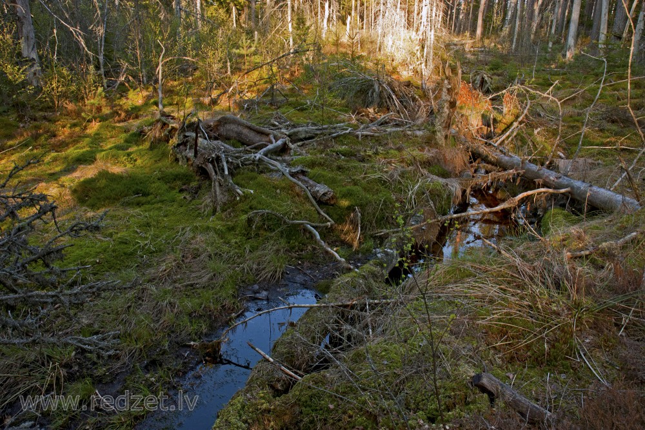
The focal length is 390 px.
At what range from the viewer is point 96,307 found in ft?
13.3

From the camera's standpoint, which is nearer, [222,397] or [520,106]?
[222,397]

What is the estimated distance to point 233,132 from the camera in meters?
8.30

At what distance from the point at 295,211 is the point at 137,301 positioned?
259 cm

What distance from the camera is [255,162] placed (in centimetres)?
736

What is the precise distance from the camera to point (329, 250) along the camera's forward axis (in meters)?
5.51

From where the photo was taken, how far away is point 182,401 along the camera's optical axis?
10.7ft

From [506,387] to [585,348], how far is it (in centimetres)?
86

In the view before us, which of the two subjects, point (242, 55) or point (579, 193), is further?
point (242, 55)

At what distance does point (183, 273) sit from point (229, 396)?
6.33ft

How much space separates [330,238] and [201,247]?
1.92 metres

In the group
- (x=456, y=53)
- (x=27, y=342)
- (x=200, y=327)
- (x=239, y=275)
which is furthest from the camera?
(x=456, y=53)

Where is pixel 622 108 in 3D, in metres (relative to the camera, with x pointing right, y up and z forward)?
(7.94, 2.82, 10.39)

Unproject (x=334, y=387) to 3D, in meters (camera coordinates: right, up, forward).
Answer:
(0.08, -1.19, 2.72)

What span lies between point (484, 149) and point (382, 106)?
351 centimetres

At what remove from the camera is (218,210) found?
615 centimetres

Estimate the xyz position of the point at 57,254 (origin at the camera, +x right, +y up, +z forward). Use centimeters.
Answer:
(-228, -34, 338)

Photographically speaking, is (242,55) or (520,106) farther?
(242,55)

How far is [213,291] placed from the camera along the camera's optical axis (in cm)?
461

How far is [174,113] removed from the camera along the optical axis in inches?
408

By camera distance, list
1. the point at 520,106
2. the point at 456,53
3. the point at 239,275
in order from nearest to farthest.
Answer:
the point at 239,275
the point at 520,106
the point at 456,53

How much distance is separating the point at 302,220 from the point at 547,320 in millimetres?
3645

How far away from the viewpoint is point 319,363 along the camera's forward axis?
11.0 feet
